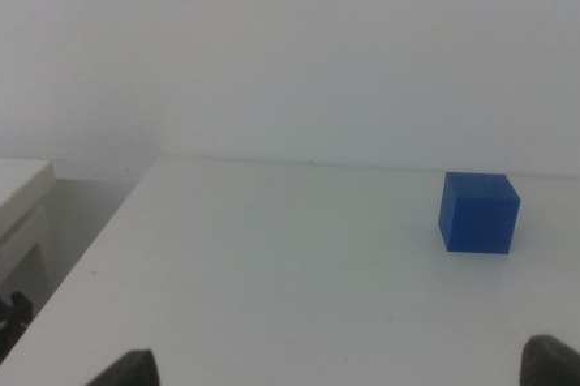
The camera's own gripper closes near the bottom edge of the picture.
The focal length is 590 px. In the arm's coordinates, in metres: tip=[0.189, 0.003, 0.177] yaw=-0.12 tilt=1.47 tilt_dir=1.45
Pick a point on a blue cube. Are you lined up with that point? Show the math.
Blue cube: pixel (480, 211)
Where the gripper would land if it went straight down: below the picture
Gap right in the picture ≈ 0.122 m
Gap up in the picture ≈ 0.329 m
Picture right, in the arm's axes = (cos(yaw), sin(yaw)) = (cos(-0.12), sin(-0.12)) = (0.993, -0.120)
Picture up, in the arm's axes = (-sin(yaw), cos(yaw)) = (0.120, 0.993)
Move = gap right * picture right + gap up * picture up = 0.122 * (0.993, -0.120) + 0.329 * (0.120, 0.993) = (0.161, 0.312) m
Goal = tip + move = (0.189, 0.003) + (0.161, 0.312) = (0.350, 0.315) m
Distance to move = sqrt(0.161^2 + 0.312^2) = 0.351 m
Lined up (within 0.02 m)? 0.351 >= 0.02, so no
